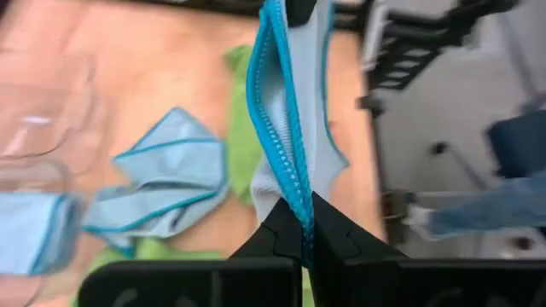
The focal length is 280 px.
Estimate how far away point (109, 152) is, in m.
0.45
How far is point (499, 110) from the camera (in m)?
1.67
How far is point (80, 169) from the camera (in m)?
0.43
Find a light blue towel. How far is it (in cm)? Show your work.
Pixel: (173, 165)
Edge pixels: (101, 236), (216, 139)
Apparent size = sqrt((216 - 101)^2 + (236 - 139)^2) = 150 px
Real size ≈ 21.9 cm
Distance = focal length * real size / apparent size = 280 * 21.9 / 150 = 40.9 cm
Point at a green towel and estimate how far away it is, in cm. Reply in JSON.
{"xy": [243, 143], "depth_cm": 47.5}
